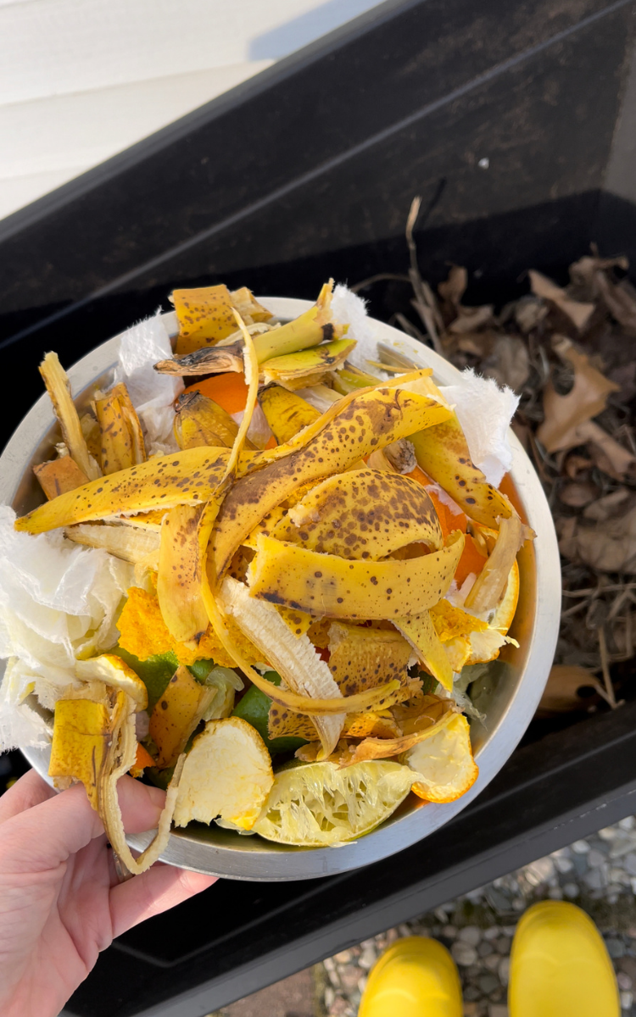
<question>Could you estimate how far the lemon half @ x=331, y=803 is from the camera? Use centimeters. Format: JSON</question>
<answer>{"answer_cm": 37.8}</answer>
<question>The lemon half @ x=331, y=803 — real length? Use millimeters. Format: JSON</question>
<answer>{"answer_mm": 75}</answer>
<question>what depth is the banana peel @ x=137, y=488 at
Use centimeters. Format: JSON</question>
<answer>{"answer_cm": 33.1}</answer>
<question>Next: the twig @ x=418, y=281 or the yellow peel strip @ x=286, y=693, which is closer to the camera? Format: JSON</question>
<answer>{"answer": "yellow peel strip"}</answer>
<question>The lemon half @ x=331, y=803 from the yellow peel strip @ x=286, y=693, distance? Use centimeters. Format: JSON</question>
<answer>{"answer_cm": 9.2}</answer>
